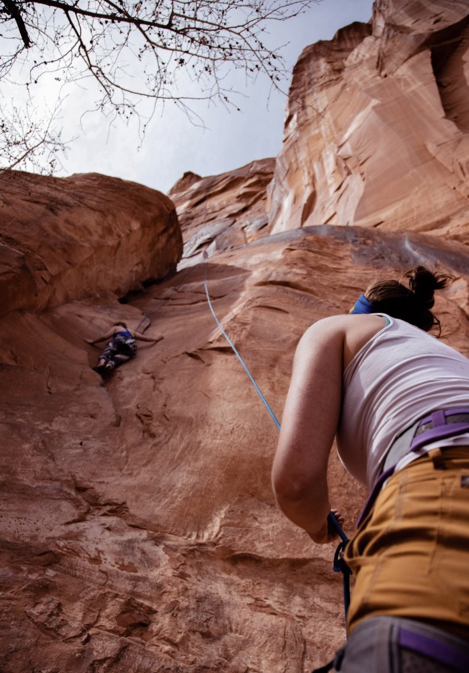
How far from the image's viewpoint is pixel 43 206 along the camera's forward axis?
7.73 metres

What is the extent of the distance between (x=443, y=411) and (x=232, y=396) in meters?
3.60

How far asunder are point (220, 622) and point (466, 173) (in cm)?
1076

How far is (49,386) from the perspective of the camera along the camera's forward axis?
4.98 m

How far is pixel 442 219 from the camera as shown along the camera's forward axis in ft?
32.7

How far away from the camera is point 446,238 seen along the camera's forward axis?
9227 millimetres

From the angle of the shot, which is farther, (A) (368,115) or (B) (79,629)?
(A) (368,115)

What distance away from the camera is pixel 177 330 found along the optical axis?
271 inches

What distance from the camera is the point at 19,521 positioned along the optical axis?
2826 millimetres

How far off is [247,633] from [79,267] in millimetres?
6534

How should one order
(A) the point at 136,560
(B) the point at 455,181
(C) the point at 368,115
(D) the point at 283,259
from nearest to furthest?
(A) the point at 136,560
(D) the point at 283,259
(B) the point at 455,181
(C) the point at 368,115

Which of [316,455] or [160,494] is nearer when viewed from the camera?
[316,455]

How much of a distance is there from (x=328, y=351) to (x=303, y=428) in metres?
0.25

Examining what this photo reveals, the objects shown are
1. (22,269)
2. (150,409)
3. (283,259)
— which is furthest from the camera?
(283,259)

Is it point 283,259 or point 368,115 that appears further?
point 368,115

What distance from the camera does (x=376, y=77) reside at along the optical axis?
14227mm

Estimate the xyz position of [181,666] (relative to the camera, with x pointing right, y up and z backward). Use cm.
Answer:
(-23, -143, -204)

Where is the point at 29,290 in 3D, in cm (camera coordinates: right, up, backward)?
(-264, 60, -605)

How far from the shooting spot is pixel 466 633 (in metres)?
0.69

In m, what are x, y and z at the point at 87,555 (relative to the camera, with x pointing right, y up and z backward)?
(-0.83, -1.24, -2.65)

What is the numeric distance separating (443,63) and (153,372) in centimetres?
1364

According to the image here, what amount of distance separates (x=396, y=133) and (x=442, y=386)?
1293cm

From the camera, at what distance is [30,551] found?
99.7 inches
